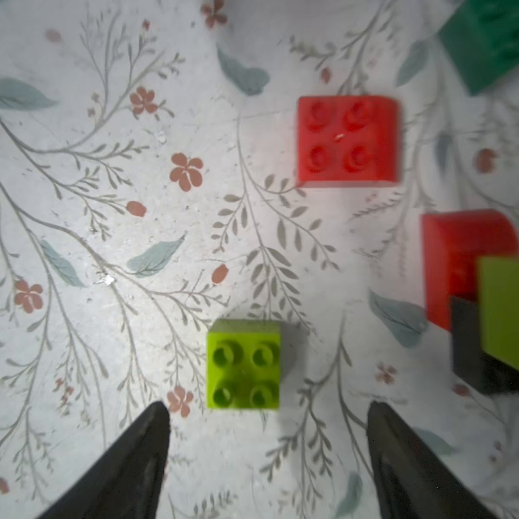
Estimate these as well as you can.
What's the vertical misalignment between the gripper heading and the red lego brick at (346, 126), seen in the wrist cam? Use a full sentence.
Answer:
The vertical component of the red lego brick at (346, 126)'s offset from the gripper axis, in the wrist image, is 0.078 m up.
the lime green brick at (242, 343) less than 0.015 m from the end effector fingertips
Return a boolean.
Answer:
False
What's the lateral misalignment of the red lego brick at (346, 126) relative to the jaws? Use a full sentence.
Answer:
The off-center distance of the red lego brick at (346, 126) from the gripper centerline is 0.029 m right.
What is the distance between the camera and the red lego brick at (346, 126)? Use a full sentence.
Answer:
The red lego brick at (346, 126) lies at roughly 0.119 m from the camera.
